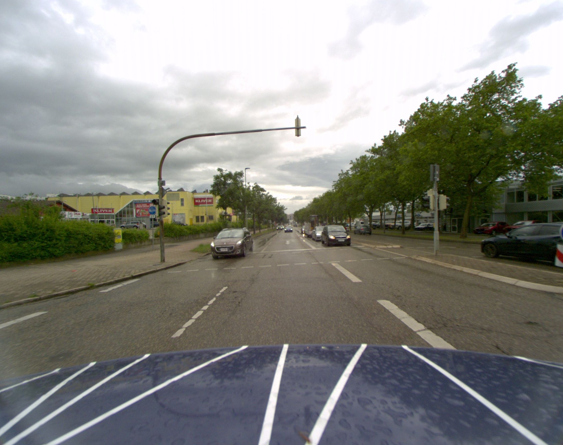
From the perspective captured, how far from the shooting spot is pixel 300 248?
1686 centimetres

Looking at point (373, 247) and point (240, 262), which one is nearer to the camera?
point (240, 262)

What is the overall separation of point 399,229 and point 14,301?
160 feet

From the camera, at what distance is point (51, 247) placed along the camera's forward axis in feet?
36.8

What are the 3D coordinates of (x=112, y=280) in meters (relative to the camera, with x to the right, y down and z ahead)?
(-5.81, 1.99, 8.04)

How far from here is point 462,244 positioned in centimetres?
1777

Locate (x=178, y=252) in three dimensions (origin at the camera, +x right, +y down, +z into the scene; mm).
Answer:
(-6999, 2051, 15854)

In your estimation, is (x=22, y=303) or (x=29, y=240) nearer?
(x=22, y=303)

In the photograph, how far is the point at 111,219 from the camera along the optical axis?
66.2 meters

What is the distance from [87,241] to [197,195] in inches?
2336

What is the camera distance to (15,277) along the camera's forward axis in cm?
843

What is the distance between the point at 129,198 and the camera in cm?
7085

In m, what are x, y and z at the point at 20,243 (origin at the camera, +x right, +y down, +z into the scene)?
(-11.57, 0.96, 10.50)

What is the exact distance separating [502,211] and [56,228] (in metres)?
44.6

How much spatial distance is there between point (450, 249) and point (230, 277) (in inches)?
542

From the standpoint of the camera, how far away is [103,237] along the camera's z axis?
1422cm

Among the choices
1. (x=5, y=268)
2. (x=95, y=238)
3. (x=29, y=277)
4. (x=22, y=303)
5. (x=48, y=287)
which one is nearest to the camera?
(x=22, y=303)

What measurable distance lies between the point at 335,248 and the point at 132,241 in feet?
49.2

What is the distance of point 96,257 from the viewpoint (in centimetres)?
1343

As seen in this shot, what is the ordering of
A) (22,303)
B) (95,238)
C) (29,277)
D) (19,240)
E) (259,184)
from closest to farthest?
(22,303) < (29,277) < (19,240) < (95,238) < (259,184)

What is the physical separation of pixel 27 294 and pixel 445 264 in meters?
13.0

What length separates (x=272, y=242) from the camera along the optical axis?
2398cm
